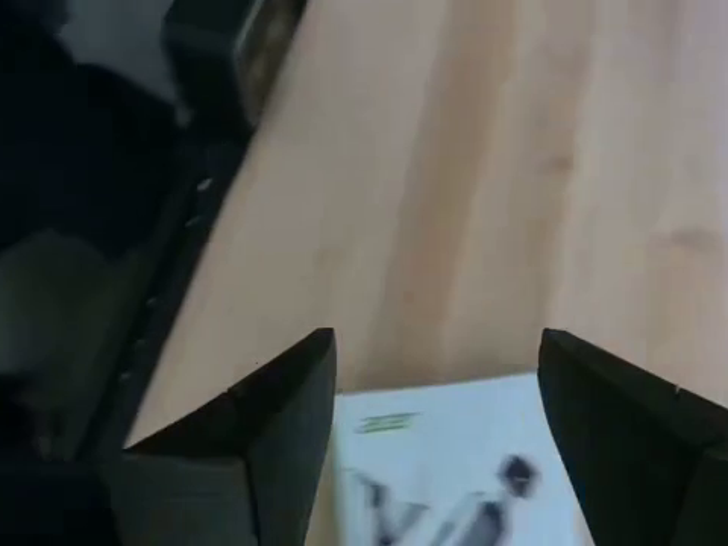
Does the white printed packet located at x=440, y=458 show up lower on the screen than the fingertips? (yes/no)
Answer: Yes
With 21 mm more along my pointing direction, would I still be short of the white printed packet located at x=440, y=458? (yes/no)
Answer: Yes
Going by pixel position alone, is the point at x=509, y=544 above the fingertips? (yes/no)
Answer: No
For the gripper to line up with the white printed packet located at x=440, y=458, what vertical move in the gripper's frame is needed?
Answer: Down 62 mm
